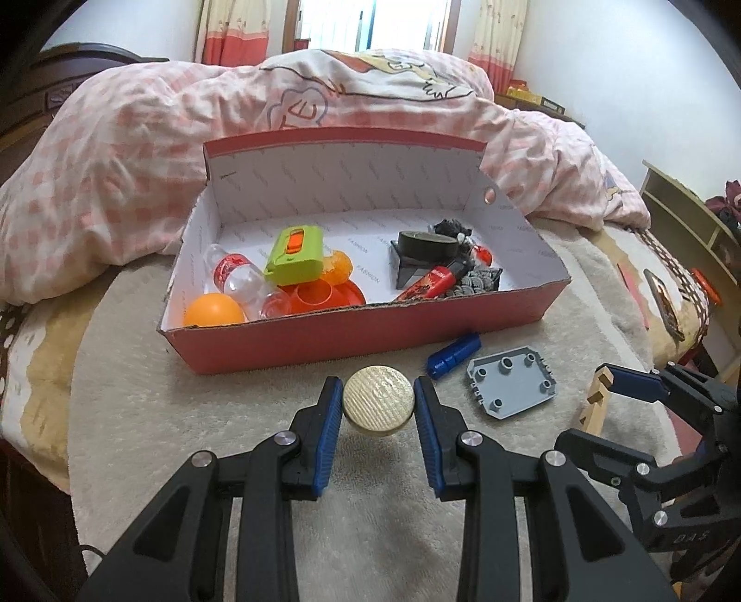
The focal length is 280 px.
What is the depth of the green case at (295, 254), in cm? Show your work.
Real size ~ 3.8 cm
Endpoints: (267, 257), (324, 253)
Size in pixels = sqrt((324 - 267)**2 + (257 - 253)**2) = 57 px
Distance from the camera = focal length * real size / size in pixels = 280 * 3.8 / 57 = 18.7 cm
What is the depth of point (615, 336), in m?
0.223
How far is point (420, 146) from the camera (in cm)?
23.8
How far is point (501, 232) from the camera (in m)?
0.260
